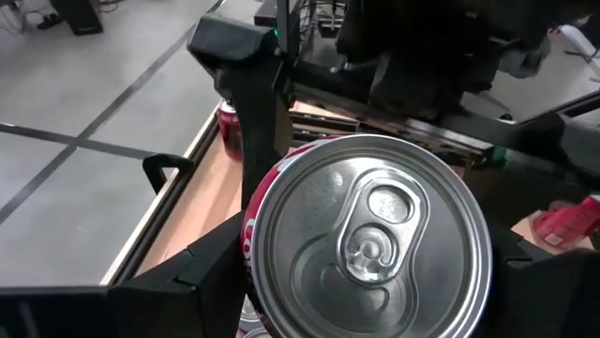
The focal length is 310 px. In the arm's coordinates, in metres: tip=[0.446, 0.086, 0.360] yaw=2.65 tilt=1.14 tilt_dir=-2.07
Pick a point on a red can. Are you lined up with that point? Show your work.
Red can: at (369, 238)
Spot straight below the gripper: (330, 224)
Offset right in the picture ≈ 0.007 m
Offset up in the picture ≈ -0.024 m
Picture right, in the arm's axes = (cos(yaw), sin(yaw)) = (cos(2.65), sin(2.65)) = (-0.882, 0.472)
Picture up, in the arm's axes = (-sin(yaw), cos(yaw)) = (-0.472, -0.882)
Move = offset right * picture right + offset up * picture up = 0.007 * (-0.882, 0.472) + (-0.024) * (-0.472, -0.882) = (0.005, 0.024) m
New position = tip + move = (0.446, 0.086) + (0.005, 0.024) = (0.451, 0.110) m
Distance to move = sqrt(0.005^2 + 0.024^2) = 0.025 m
Lined up (within 0.02 m)? 0.025 >= 0.02, so no
